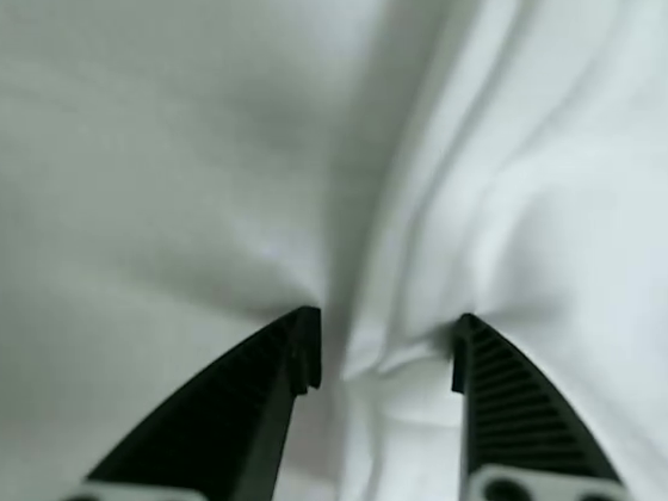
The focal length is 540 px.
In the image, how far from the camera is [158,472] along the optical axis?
0.272ft

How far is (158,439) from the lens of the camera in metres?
0.089

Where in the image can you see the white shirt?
(536, 200)

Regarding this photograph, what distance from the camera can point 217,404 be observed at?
3.85 inches

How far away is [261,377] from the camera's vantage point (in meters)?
0.106

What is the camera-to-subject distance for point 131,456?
0.281ft

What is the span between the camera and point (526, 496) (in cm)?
7.7

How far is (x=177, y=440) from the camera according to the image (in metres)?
0.089

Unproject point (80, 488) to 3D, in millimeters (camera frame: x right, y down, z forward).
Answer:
(-36, 33, 77)

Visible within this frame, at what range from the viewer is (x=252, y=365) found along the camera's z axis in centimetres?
10.9
